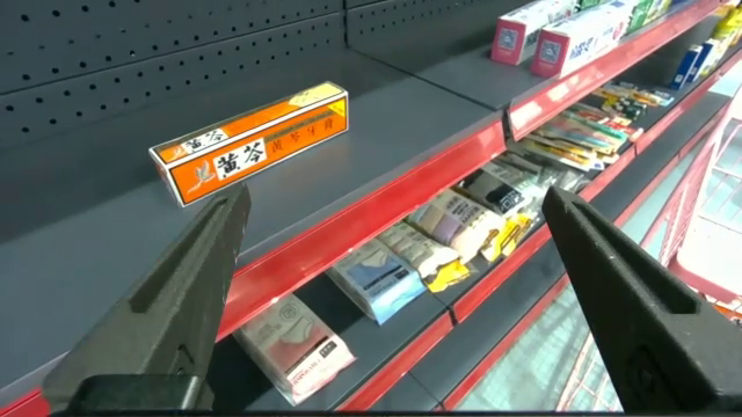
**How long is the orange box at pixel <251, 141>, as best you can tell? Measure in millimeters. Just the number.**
188

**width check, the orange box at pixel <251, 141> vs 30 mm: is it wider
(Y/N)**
Y

